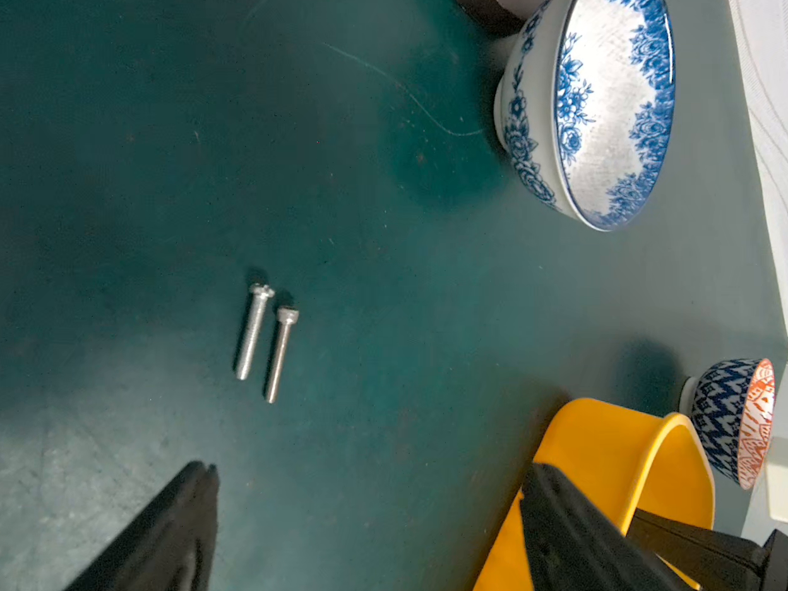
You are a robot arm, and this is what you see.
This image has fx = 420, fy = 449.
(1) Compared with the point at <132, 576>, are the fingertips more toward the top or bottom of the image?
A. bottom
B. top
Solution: B. top
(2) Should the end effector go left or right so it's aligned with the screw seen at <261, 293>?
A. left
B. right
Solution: A. left
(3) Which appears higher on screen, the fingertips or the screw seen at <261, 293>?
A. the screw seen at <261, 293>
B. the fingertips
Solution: A. the screw seen at <261, 293>
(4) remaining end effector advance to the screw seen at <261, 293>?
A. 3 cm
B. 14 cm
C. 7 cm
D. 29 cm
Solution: C. 7 cm
